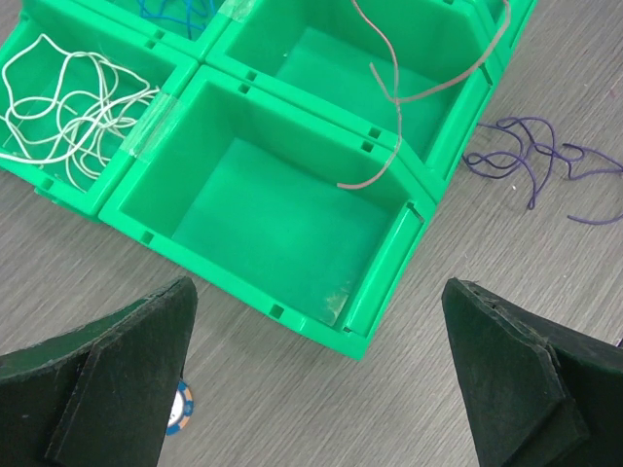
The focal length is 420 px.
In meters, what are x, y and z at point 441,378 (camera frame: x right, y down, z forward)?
(0.093, 0.104, 0.296)

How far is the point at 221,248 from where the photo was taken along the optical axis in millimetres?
327

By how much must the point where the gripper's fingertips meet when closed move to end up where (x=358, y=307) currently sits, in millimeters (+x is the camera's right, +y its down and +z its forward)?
(25, 29, 118)

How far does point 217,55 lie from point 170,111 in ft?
0.160

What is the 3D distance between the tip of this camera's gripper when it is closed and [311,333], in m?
0.099

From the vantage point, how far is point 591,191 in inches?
12.70

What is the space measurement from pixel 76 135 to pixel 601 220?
1.403 feet

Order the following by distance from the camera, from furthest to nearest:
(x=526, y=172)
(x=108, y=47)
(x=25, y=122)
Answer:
(x=25, y=122) → (x=526, y=172) → (x=108, y=47)

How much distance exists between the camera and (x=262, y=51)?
0.321 m

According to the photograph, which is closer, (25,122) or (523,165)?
(523,165)

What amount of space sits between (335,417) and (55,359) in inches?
9.78

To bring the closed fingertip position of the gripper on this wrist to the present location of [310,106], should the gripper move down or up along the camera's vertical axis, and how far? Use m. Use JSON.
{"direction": "up", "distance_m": 0.099}

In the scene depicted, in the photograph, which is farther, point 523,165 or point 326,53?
point 326,53

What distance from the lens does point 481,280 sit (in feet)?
1.020

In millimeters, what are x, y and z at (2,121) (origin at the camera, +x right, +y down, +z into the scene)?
(-244, -89, 343)

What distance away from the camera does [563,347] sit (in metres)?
0.079

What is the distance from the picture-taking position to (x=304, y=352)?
306 mm

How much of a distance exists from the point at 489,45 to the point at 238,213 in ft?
0.733

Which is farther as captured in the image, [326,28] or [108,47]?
[326,28]

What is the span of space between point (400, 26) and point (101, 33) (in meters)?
0.212

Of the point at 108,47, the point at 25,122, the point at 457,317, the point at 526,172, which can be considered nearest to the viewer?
the point at 457,317

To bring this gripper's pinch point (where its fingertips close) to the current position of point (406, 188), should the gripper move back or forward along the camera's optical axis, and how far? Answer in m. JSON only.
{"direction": "forward", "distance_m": 0.119}

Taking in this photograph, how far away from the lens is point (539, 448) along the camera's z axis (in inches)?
3.22

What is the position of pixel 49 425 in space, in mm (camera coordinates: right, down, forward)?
(-43, 32, 71)

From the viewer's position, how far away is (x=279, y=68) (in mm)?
361

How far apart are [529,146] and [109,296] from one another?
35.2 centimetres

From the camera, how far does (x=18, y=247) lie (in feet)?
1.114
